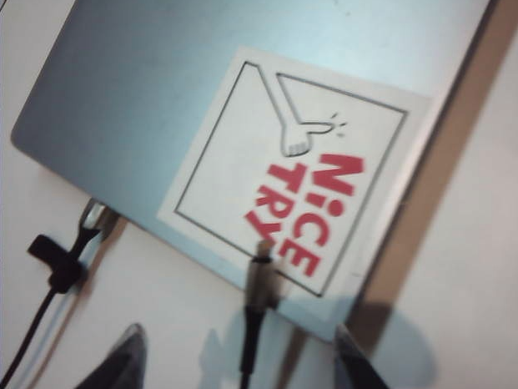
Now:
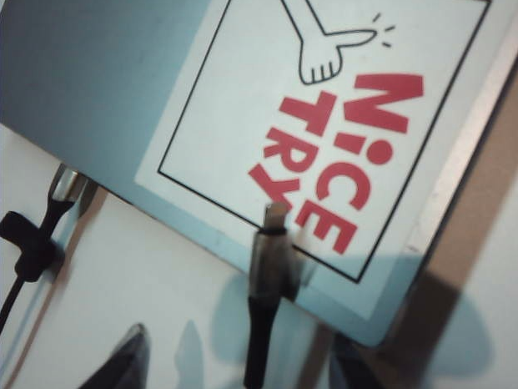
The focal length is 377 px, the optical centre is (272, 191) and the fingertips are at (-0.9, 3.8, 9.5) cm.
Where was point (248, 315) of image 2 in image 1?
[244, 319]
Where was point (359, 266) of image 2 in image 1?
[321, 286]
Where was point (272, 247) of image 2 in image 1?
[261, 271]
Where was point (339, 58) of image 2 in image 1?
[308, 141]
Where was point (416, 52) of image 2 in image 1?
[360, 142]
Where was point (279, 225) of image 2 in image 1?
[267, 256]
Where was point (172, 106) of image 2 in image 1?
[187, 163]
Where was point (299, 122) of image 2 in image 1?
[281, 182]
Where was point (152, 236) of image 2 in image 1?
[164, 260]
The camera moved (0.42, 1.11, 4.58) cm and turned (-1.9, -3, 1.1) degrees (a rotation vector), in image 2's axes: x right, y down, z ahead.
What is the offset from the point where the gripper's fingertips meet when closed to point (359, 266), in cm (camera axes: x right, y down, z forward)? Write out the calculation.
In image 1: (321, 286)
Lens distortion: small
Corrected for the turn = (321, 286) rotated by (1.9, 3, -1.1) degrees = (342, 272)
Shift in x = 342 - 359 = -17 px
Pixels from centre = 342 - 272 = 70 px
Depth = (focal length × move right - pixels from centre × move ahead) / shift = (377 × 0.42 - 70 × 4.58) / (-17) = (158.34 - 320.6) / (-17) = -162.26 / (-17) = 9.5 cm
Right of the camera = (x - centre x) × depth / focal length = (359 - 272) × 9.5 / 377 = 2.2 cm
Down from the camera = (y - centre y) × depth / focal length = (266 - 191) × 9.5 / 377 = 1.9 cm
Offset = (right, down, depth) - fingertips = (2.2, 1.9, 9.5) - (-0.9, 3.8, 9.5) = (3.1, -1.9, 0.0) cm
Is that point where the fingertips would close? maybe
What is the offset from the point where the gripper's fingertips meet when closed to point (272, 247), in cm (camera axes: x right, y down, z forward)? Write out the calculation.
In image 1: (261, 271)
Lens distortion: small
Corrected for the turn = (261, 271) rotated by (1.9, 3, -1.1) degrees = (282, 258)
Shift in y = 258 - 247 = 11 px
Pixels from centre = 258 - 191 = 67 px
Depth = (focal length × move down - pixels from centre × move ahead) / shift = (377 × 1.11 - 67 × 4.58) / 11 = (418.47 - 306.86) / 11 = 111.61 / 11 = 10.1 cm
Right of the camera = (x - centre x) × depth / focal length = (272 - 272) × 10.1 / 377 = 0.0 cm
Down from the camera = (y - centre y) × depth / focal length = (247 - 191) × 10.1 / 377 = 1.5 cm
Offset = (right, down, depth) - fingertips = (0.0, 1.5, 10.1) - (-0.9, 3.8, 9.5) = (0.9, -2.3, 0.6) cm
Is that point where the fingertips would close? no
